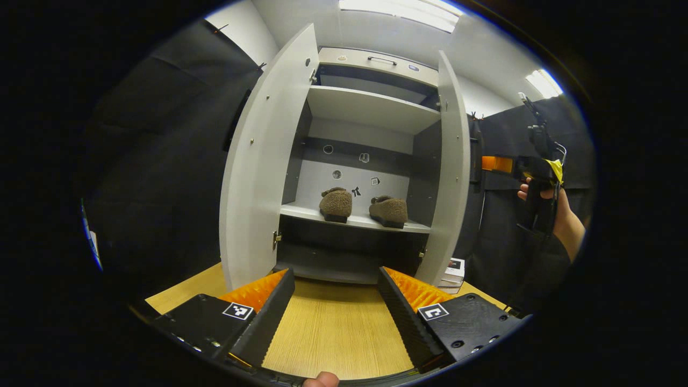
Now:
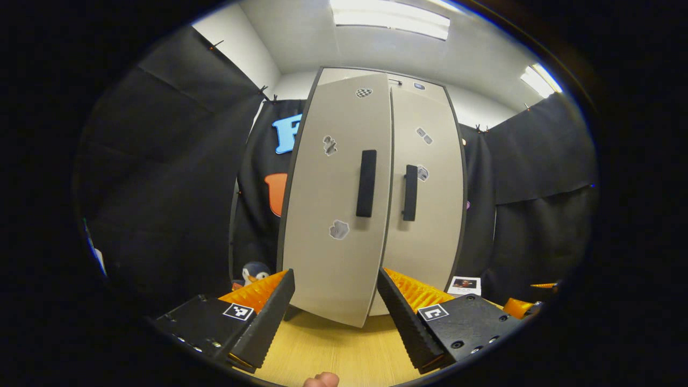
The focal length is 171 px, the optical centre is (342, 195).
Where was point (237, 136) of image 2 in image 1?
[233, 109]
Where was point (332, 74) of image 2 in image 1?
[331, 54]
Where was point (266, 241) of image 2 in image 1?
hidden
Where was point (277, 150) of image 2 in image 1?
hidden
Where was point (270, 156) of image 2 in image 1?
hidden
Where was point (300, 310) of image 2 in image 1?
hidden
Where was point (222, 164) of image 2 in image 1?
[217, 135]
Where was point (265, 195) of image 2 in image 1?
hidden
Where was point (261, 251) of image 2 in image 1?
hidden
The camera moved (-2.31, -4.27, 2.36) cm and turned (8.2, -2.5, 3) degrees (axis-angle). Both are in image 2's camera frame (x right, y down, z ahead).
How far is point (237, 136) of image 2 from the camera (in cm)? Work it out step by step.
Match in image 1: (233, 109)
Lens distortion: too large to triangulate
Depth by eye ≈ 95.3 cm
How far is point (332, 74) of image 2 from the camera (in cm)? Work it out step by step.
Match in image 1: (331, 54)
Lens distortion: too large to triangulate
Depth by eye ≈ 53.9 cm
